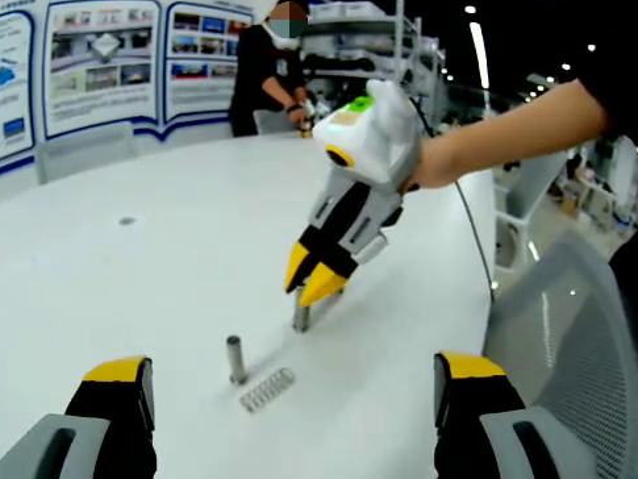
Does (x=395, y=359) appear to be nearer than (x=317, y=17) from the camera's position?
Yes

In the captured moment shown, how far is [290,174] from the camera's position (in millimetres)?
786

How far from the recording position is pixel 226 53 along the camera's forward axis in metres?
2.073

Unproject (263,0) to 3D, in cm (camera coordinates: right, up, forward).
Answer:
(-49.1, 247.0, 205.8)

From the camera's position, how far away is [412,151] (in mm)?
212

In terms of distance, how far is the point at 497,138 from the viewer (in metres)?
0.224

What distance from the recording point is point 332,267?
24.0cm

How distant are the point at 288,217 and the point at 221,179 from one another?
288mm

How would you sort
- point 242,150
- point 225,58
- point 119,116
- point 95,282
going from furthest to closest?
point 225,58, point 119,116, point 242,150, point 95,282

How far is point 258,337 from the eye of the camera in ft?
0.892

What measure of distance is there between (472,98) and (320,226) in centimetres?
541.9

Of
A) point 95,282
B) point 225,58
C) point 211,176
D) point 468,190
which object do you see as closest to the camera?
point 95,282

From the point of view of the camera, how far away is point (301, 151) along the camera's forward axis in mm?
1084

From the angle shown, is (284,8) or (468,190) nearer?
(468,190)

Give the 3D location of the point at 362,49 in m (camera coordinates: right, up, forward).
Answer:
(0.593, 2.291, 2.799)

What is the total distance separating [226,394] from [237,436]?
43mm

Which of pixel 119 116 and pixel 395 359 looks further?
pixel 119 116

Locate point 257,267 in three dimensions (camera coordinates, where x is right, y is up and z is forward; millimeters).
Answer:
(-85, -39, 378)

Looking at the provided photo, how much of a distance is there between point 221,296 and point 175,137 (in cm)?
227.1

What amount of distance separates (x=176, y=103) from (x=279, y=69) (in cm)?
117.3

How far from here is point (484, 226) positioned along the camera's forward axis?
1.946 feet

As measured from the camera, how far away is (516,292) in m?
0.311

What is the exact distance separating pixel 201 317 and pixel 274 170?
1.966ft
